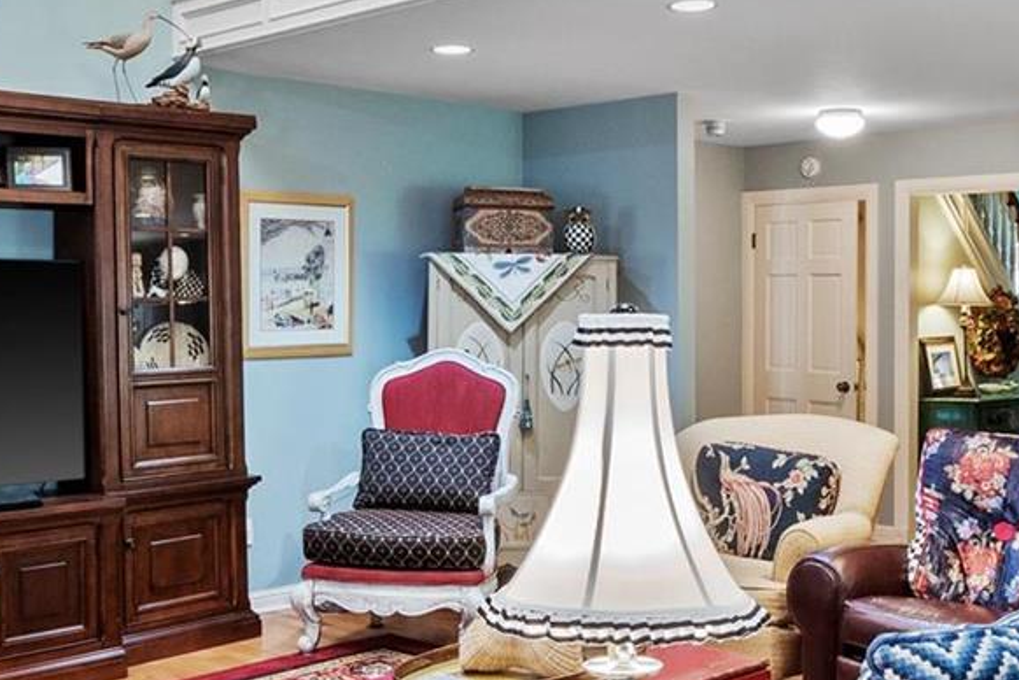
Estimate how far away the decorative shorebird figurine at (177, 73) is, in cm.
504.0
